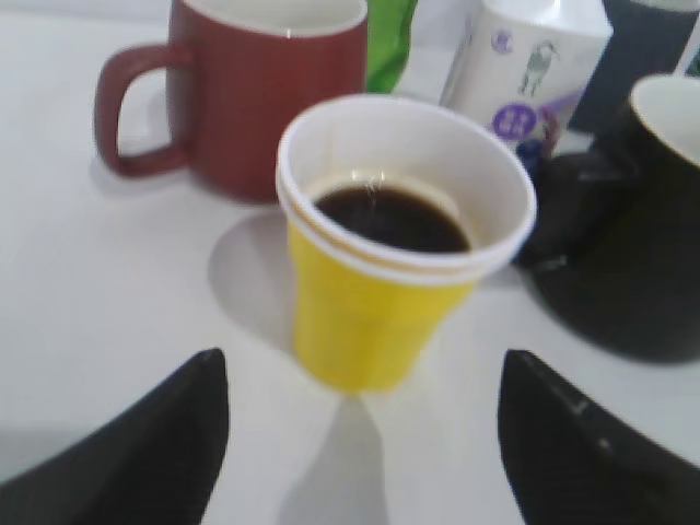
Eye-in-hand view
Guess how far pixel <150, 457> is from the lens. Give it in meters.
0.078m
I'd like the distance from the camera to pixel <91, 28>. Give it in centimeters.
33.8cm
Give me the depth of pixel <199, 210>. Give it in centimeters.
24.0cm
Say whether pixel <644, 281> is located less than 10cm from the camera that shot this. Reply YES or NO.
NO
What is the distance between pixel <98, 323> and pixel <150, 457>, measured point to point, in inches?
5.0in
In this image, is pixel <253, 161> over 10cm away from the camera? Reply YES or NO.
YES
